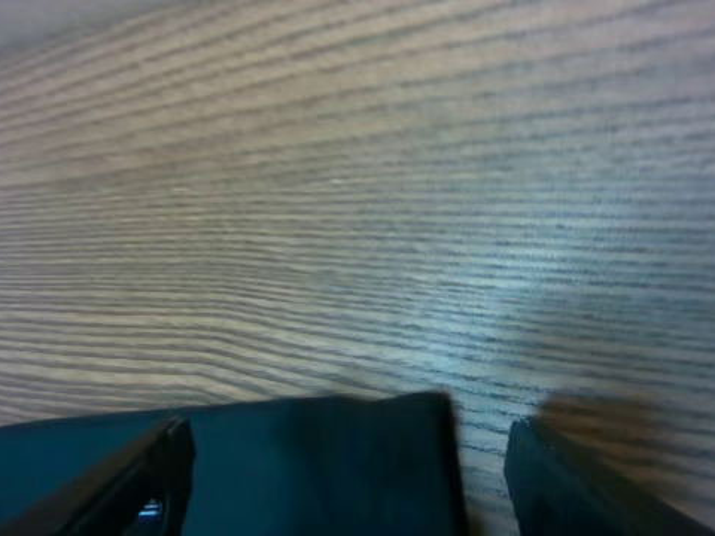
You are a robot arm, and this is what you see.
lateral gap from the fingertips to the dark cloth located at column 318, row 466:
1 centimeter left
the dark cloth forward offset from the jaw tips along the gripper's axis:
3 centimeters
